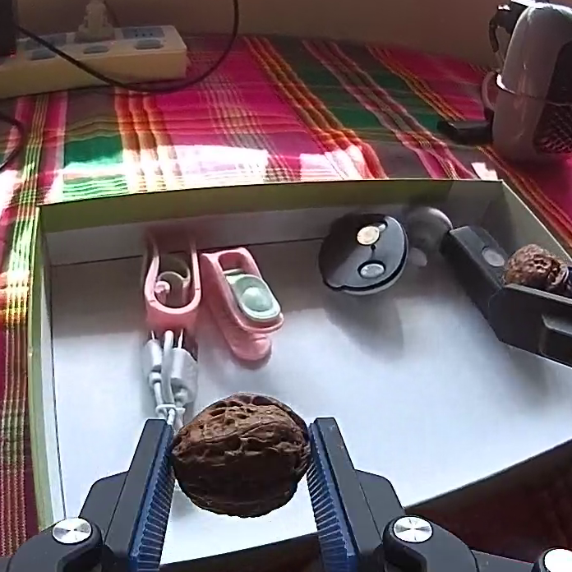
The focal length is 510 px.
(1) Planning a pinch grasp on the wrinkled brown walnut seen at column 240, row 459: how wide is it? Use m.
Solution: Around 0.031 m.
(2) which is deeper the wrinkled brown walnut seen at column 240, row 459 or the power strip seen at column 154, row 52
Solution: The power strip.
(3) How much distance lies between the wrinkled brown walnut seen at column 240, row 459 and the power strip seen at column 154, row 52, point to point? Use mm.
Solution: Around 338 mm.
